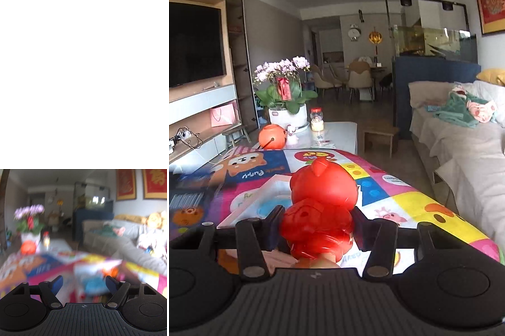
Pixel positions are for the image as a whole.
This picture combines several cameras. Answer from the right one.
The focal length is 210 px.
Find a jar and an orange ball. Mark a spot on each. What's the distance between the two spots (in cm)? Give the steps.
Jar: pixel (317, 119), depth ≈ 134.4 cm
Orange ball: pixel (272, 136), depth ≈ 105.5 cm
Offset in the image plane ≈ 27.2 cm
Depth offset = 134.4 − 105.5 = 28.9 cm
Straight-line distance = √(offset in the image plane² + depth offset²) = √(27.2² + 28.9²) = 39.7 cm
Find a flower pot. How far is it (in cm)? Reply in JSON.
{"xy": [285, 111], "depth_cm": 129.5}
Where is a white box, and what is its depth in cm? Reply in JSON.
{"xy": [259, 198], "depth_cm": 41.6}
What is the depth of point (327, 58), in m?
5.09
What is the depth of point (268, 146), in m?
1.06
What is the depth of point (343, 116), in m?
3.25
